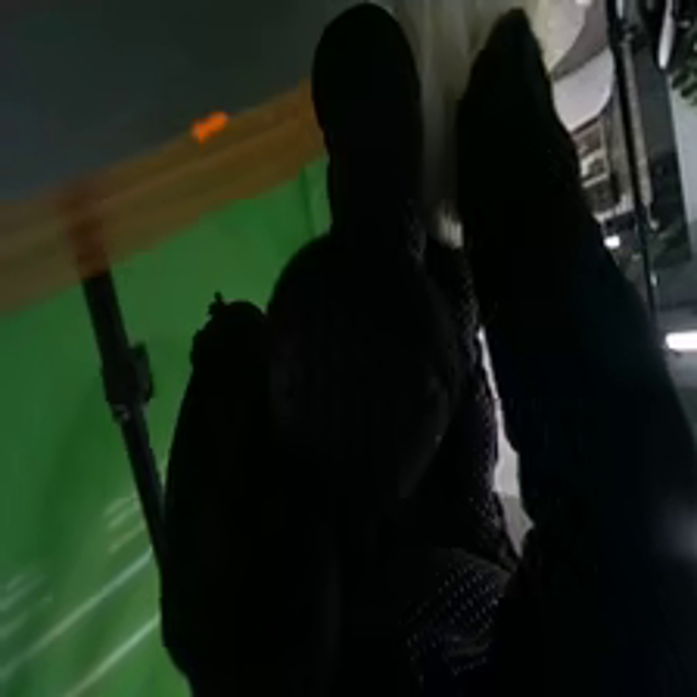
The point at <188, 256> is at a depth of 1.119 m.
The point at <132, 514> is at a depth of 1.081 m.
The point at <122, 667> is at a depth of 1.068 m.
The point at <1, 359> is at a depth of 0.948 m.
The point at <213, 272> is at a depth of 1.152 m.
The point at <129, 399> is at a depth of 0.306 m.
The z-distance from the camera to the point at <35, 353> is 0.975 m.
